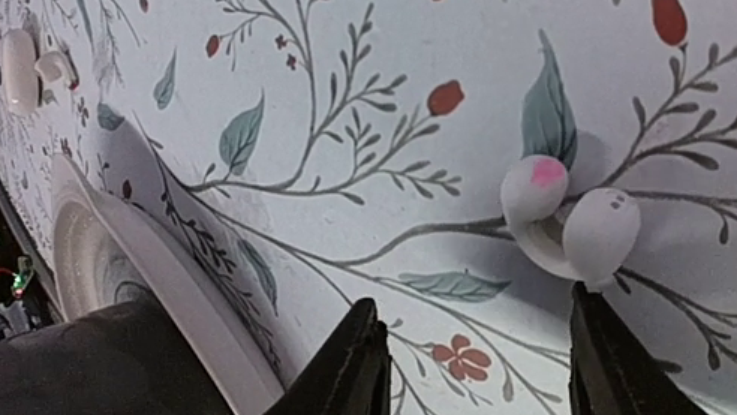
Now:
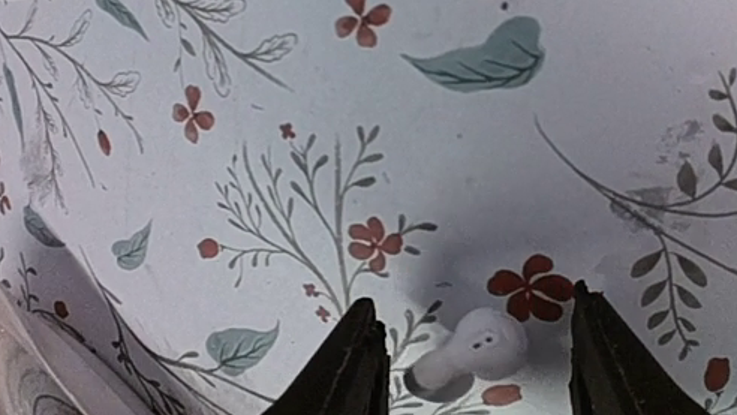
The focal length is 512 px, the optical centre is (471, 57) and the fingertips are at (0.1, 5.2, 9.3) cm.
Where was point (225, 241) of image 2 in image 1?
[222, 31]
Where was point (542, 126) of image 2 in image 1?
out of view
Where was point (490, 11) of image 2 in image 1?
out of view
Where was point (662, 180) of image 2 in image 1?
out of view
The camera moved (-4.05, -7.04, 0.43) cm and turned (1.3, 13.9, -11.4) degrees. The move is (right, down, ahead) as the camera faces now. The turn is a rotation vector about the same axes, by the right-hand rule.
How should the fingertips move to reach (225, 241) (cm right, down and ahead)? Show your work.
Same point in image 1: (222, 31)
Lens distortion: too large to triangulate
Depth by eye ≈ 11.6 cm
Right of the camera ≈ -6.4 cm
Down from the camera ≈ 4.8 cm
From the fingertips = (right, down, depth) - fingertips = (-6.4, 4.8, 11.6) - (0.1, 5.2, 9.3) = (-6.5, -0.4, 2.3) cm
Between the fingers? no
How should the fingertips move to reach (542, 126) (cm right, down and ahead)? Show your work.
Same point in image 1: out of view, so can't triangulate
Depth by eye ≈ 9.9 cm
Right of the camera = (x - centre x) × depth / focal length = (542 - 471) × 9.9 / 512 = 1.4 cm
Down from the camera = (y - centre y) × depth / focal length = (126 - 57) × 9.9 / 512 = 1.3 cm
From the fingertips = (right, down, depth) - fingertips = (1.4, 1.3, 9.9) - (0.1, 5.2, 9.3) = (1.3, -3.9, 0.6) cm
Between the fingers? no
